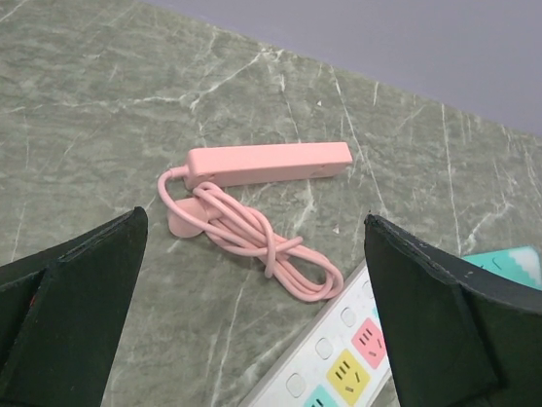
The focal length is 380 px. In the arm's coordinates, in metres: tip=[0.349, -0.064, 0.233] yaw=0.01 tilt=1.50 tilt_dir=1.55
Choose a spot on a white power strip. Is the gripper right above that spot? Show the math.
White power strip: pixel (336, 363)
Going straight down, the gripper lands at: (152, 335)
Gap right in the picture ≈ 0.158 m
Gap up in the picture ≈ -0.013 m
Picture right, in the arm's axes = (cos(yaw), sin(yaw)) = (cos(0.01), sin(0.01)) = (1.000, 0.010)
Picture up, in the arm's axes = (-sin(yaw), cos(yaw)) = (-0.010, 1.000)
Move = gap right × picture right + gap up × picture up = 0.158 × (1.000, 0.010) + (-0.013) × (-0.010, 1.000) = (0.158, -0.011) m
New position = tip + move = (0.349, -0.064) + (0.158, -0.011) = (0.507, -0.075) m
Distance to move = √(0.158² + (-0.011)²) = 0.158 m
Lined up (within 0.02 m)? 0.158 ≥ 0.02, so no
